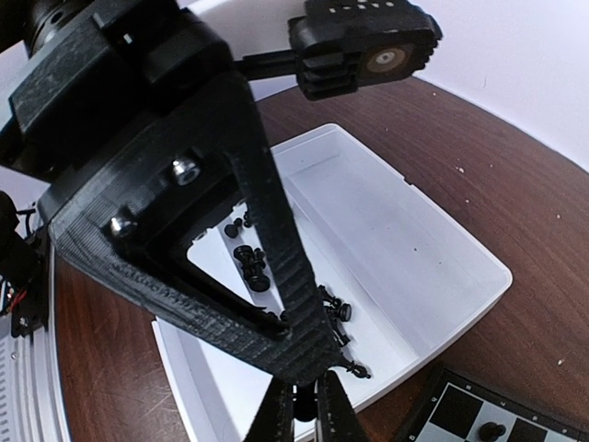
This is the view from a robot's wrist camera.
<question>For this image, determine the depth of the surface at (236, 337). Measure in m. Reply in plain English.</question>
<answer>Relative to the camera, the surface at (236, 337) sits at a depth of 0.074m.</answer>
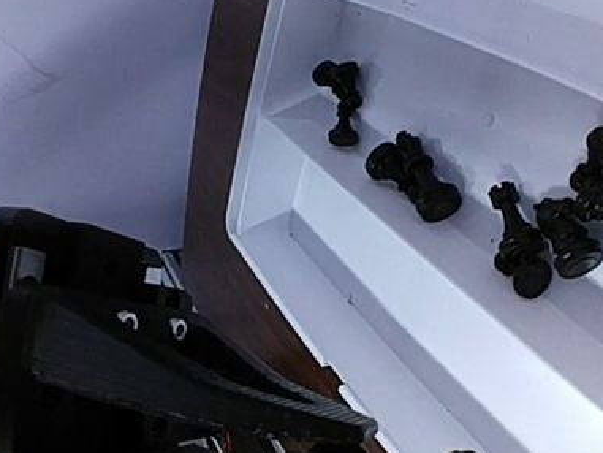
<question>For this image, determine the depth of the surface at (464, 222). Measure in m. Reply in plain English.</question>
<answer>Relative to the camera, the surface at (464, 222) sits at a depth of 0.219m.</answer>
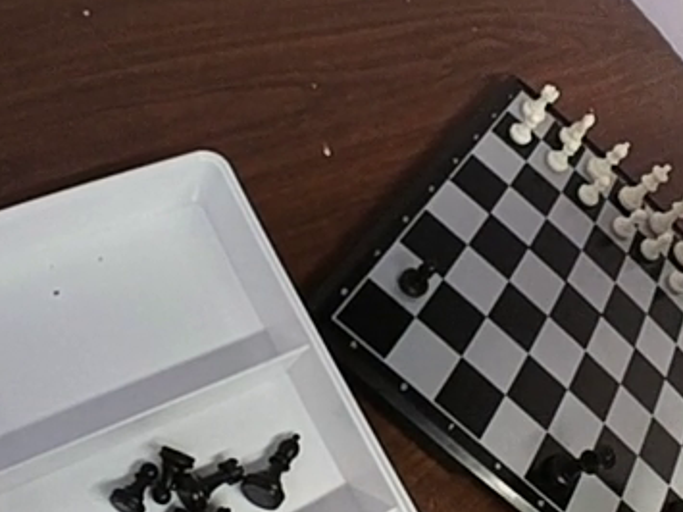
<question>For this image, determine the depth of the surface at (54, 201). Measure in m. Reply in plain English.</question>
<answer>Relative to the camera, the surface at (54, 201) sits at a depth of 0.265m.</answer>
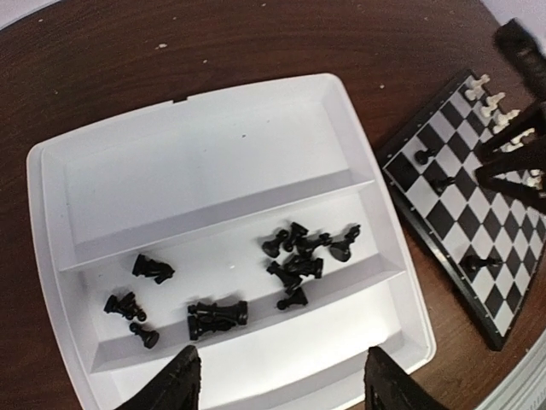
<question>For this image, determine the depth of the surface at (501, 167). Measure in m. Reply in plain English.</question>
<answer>Relative to the camera, the surface at (501, 167) sits at a depth of 0.176m.</answer>
